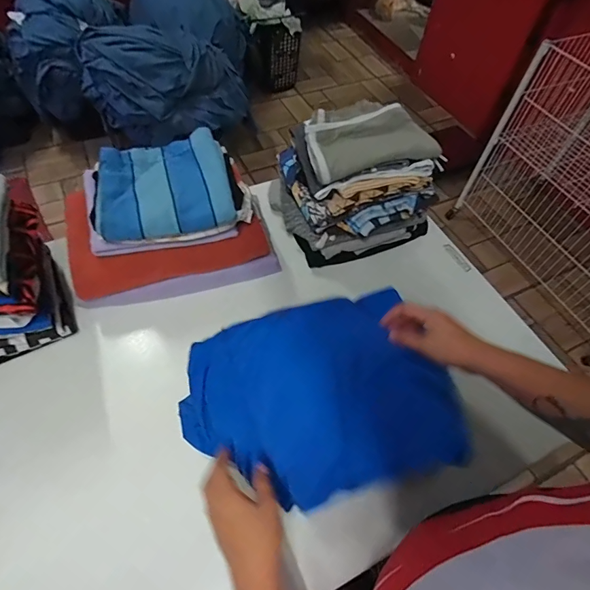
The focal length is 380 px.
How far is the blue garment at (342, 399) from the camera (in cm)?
57.3
